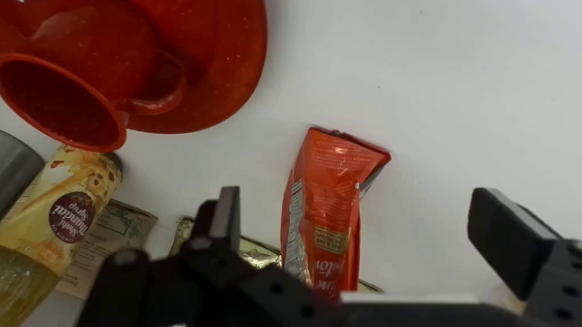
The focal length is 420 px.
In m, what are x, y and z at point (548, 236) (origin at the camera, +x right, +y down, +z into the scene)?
(0.076, 0.022, 0.128)

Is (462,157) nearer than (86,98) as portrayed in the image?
No

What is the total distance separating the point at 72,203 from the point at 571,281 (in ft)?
1.445

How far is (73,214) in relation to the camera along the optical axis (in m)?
0.426

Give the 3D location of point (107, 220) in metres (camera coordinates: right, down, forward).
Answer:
(-0.249, 0.078, 0.556)

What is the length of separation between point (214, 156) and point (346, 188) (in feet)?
0.555

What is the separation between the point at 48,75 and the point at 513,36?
318 mm

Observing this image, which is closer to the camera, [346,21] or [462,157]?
[346,21]

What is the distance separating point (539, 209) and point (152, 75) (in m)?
0.344

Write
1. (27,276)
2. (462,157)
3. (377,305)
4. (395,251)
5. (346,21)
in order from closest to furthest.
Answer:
(377,305)
(346,21)
(462,157)
(27,276)
(395,251)

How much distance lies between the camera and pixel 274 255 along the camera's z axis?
53.6 cm

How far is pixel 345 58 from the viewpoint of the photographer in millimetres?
302

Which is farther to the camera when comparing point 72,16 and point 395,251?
point 395,251

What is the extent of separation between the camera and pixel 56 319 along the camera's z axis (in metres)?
0.500

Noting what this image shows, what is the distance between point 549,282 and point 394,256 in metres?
0.405

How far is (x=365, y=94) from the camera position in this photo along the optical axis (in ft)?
1.057

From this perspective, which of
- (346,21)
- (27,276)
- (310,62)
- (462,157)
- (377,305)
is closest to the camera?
(377,305)

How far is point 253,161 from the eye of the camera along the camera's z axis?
1.393 feet

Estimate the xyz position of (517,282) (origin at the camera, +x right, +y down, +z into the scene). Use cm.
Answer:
(7.1, 3.7, 13.5)

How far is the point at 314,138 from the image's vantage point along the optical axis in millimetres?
348

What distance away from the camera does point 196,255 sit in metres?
0.111

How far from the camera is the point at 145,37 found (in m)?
0.309

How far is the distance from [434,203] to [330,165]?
0.131 meters
